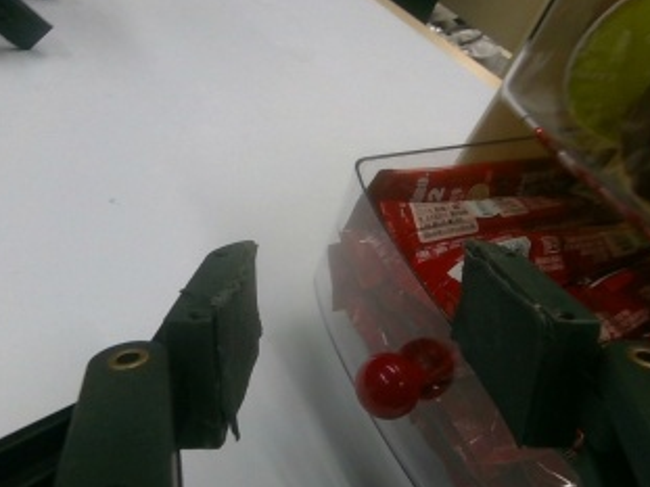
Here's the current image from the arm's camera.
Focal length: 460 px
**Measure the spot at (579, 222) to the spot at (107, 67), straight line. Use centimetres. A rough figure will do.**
About 28 centimetres.

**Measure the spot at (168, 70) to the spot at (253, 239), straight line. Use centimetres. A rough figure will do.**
About 16 centimetres.

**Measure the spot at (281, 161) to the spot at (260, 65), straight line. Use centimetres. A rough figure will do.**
About 11 centimetres.

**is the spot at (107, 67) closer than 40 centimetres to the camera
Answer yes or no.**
Yes.

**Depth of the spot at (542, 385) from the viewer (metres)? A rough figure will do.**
About 0.07 metres.

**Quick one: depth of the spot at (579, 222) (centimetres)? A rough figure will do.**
About 17 centimetres.

